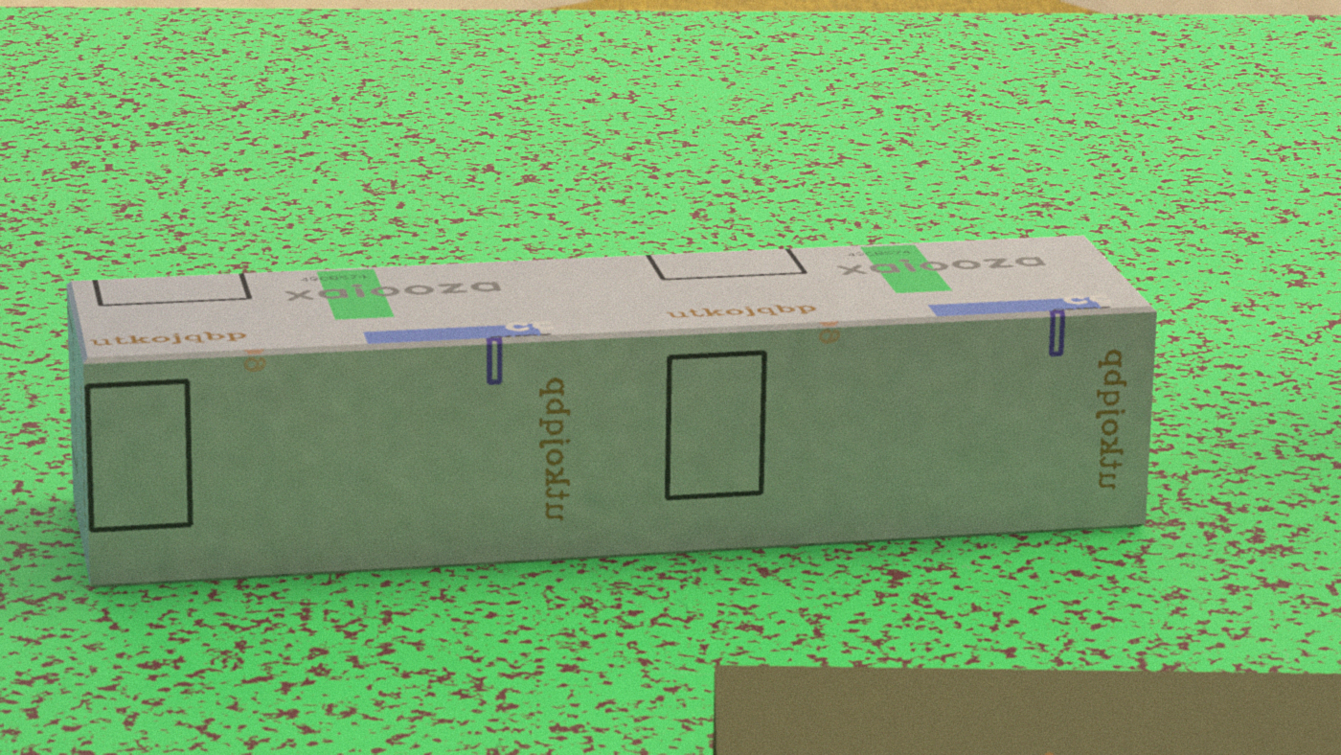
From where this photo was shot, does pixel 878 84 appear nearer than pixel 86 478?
No

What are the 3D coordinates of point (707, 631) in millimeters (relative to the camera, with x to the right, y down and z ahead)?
(6, 40, 687)

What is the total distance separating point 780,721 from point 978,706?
29mm

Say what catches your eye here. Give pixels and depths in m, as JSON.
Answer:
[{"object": "box", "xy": [603, 407], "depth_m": 0.706}]

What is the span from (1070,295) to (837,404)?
1.76 inches

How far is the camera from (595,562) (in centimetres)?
71.4

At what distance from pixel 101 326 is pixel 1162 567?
179 millimetres

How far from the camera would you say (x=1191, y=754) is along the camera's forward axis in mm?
605

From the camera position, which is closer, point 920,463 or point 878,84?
point 920,463

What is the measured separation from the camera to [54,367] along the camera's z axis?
80.3 centimetres

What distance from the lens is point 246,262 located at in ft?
2.838

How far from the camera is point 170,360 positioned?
689 millimetres

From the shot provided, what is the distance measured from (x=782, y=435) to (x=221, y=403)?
93 millimetres

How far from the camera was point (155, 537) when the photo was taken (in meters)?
0.699

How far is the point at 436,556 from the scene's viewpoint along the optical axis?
0.709m

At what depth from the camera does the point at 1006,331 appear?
2.349ft

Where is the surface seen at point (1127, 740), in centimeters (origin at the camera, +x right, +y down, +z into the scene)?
(6.4, 5.1, 61.0)

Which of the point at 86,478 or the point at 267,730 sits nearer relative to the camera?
the point at 267,730
